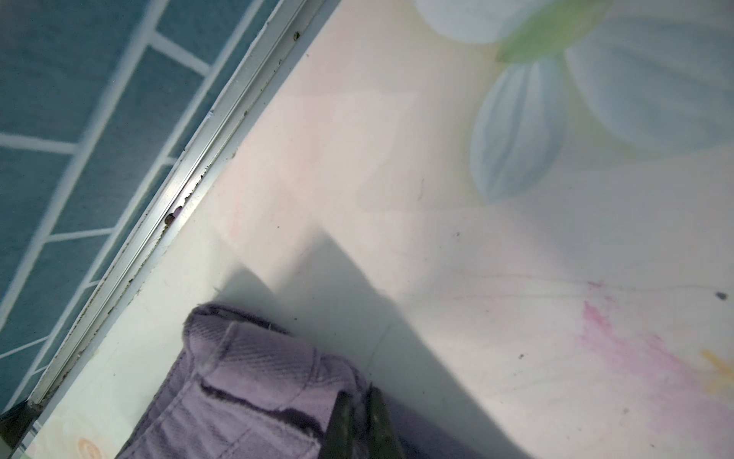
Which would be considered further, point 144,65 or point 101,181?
point 101,181

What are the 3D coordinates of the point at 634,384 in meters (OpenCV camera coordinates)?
(0.101, 0.049, 0.094)

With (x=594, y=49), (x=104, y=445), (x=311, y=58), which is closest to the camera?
(x=594, y=49)

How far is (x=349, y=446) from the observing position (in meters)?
0.070

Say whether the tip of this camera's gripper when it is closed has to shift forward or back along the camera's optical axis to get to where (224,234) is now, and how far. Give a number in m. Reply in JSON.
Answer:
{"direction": "forward", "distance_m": 0.029}

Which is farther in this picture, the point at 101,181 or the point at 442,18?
the point at 101,181

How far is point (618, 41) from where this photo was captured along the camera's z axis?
3.12 inches

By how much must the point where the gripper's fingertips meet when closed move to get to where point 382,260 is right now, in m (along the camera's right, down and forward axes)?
(0.009, -0.043, 0.013)

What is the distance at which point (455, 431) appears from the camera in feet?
0.369

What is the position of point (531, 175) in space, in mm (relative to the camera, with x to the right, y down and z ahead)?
(60, -22, 91)

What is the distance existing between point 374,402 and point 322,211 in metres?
0.070

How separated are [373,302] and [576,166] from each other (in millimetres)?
87

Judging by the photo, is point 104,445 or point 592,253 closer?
point 592,253

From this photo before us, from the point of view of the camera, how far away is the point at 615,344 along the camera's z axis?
93 millimetres

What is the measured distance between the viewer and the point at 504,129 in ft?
0.296

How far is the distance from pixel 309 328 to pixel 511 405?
91 millimetres

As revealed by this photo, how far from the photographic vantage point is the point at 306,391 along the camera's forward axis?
0.095 metres

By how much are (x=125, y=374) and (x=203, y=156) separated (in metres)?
0.136

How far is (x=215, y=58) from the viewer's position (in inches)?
5.45

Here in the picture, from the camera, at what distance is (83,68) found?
10.3 centimetres

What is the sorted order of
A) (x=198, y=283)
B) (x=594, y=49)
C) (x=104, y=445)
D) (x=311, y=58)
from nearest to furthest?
(x=594, y=49), (x=311, y=58), (x=198, y=283), (x=104, y=445)

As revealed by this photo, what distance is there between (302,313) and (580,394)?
4.57 inches

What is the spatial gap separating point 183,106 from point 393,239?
0.141 metres

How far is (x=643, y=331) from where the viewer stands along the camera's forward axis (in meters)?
0.090

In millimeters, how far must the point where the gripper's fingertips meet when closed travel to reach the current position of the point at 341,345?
25

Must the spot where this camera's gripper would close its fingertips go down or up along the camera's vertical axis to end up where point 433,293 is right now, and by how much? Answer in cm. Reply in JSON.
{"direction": "up", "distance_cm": 3.1}

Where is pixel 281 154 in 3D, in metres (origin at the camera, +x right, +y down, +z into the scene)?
(-0.034, -0.035, 0.111)
